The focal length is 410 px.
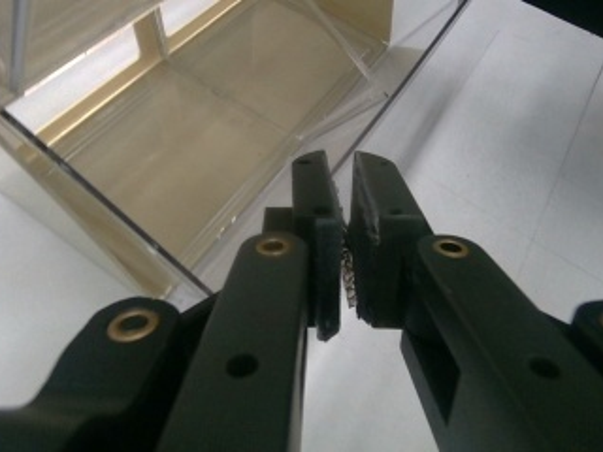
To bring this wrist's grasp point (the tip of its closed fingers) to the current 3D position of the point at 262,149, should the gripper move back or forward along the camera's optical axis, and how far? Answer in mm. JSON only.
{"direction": "forward", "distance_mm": 160}

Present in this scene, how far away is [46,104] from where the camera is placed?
0.27m

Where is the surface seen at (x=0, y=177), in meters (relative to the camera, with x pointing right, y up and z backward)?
(-0.146, 0.023, -0.200)

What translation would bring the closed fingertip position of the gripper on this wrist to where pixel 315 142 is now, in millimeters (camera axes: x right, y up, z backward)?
(2, 52, -170)

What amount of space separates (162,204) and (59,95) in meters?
0.11

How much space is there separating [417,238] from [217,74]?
247 mm

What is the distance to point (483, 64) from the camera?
1.097 ft

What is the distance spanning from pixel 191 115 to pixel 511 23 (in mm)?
301

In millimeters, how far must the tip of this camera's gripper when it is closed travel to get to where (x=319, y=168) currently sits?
18

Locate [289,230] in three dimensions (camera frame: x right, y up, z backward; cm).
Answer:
(-0.3, -0.1, -10.0)

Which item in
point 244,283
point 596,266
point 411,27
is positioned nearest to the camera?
point 244,283

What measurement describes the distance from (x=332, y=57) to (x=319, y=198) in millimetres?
247

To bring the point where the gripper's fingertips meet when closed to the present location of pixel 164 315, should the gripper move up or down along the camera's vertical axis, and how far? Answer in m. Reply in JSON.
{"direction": "down", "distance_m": 0.019}

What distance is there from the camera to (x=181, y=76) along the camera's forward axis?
0.29 metres

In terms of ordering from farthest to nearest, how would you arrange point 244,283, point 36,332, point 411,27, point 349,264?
point 411,27
point 36,332
point 349,264
point 244,283

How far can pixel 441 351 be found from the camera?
79mm

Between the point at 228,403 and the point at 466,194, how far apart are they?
256mm

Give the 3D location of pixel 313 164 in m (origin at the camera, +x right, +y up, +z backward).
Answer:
(0.004, 0.018, -0.123)

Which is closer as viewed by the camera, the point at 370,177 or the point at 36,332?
the point at 370,177

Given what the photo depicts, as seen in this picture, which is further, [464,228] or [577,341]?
[464,228]

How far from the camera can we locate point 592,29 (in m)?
0.38

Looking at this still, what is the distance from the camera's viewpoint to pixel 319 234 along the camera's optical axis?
0.09 meters

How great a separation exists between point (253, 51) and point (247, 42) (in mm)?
10

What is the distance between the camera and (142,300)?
0.07m

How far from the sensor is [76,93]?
271mm

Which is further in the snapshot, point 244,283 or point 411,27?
point 411,27

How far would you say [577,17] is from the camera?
37.9 centimetres
